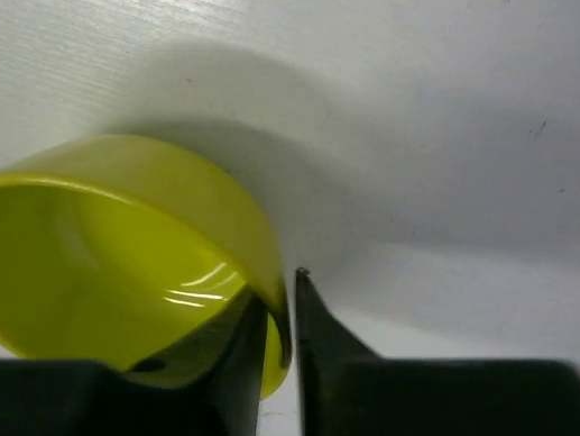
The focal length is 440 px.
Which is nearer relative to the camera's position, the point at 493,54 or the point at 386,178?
the point at 493,54

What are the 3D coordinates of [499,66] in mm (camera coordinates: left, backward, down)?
(-54, -114, -39)

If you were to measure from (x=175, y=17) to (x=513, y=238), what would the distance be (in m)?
0.127

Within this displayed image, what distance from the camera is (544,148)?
0.126 meters

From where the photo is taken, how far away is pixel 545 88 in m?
0.115

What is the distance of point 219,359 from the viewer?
7.8 cm

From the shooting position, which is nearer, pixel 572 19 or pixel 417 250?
pixel 572 19

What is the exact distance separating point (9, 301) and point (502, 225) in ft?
0.577

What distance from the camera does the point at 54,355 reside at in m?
0.167

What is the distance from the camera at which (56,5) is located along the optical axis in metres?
0.126

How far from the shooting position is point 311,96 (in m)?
0.130

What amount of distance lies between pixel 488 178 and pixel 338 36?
0.206 ft

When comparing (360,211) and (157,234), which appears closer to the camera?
(360,211)

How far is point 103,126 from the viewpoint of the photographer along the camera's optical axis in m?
0.151

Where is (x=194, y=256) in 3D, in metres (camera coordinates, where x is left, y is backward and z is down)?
(0.039, -0.181, 0.016)

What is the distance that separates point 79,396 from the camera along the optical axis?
0.032m

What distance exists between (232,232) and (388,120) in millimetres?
56

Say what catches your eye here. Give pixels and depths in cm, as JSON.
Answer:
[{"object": "lime green bowl", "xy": [97, 254], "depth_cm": 18.3}, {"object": "worktop", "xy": [433, 97], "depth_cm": 12.2}]
